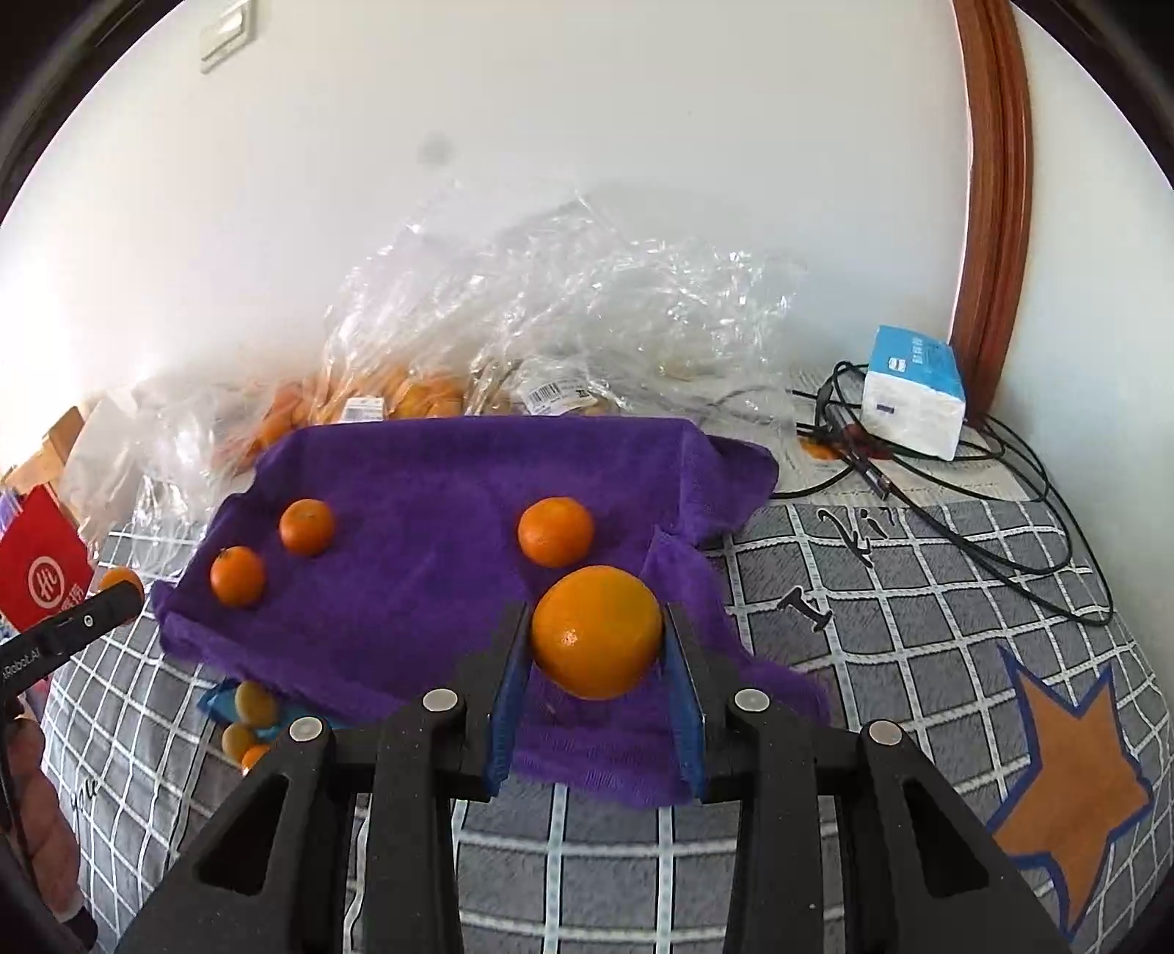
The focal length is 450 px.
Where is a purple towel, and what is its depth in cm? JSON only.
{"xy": [368, 624], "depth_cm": 22.3}
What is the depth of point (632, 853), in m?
0.14
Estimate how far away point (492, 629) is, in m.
0.22
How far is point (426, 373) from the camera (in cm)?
37.0
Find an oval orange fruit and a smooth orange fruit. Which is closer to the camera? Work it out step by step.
Oval orange fruit: at (307, 521), depth ~ 25.2 cm
Smooth orange fruit: at (596, 627), depth ~ 9.9 cm
Compare the depths: 9.9 < 25.2
Closer: smooth orange fruit
